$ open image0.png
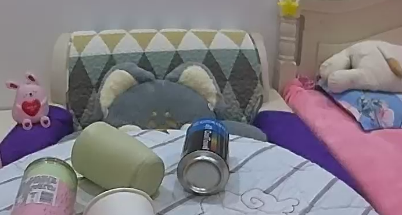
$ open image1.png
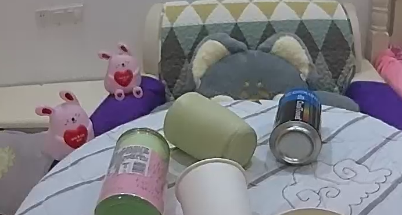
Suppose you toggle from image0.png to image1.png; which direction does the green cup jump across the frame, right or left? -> Right
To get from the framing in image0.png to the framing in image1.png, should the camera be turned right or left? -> Left
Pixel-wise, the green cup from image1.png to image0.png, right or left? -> Left
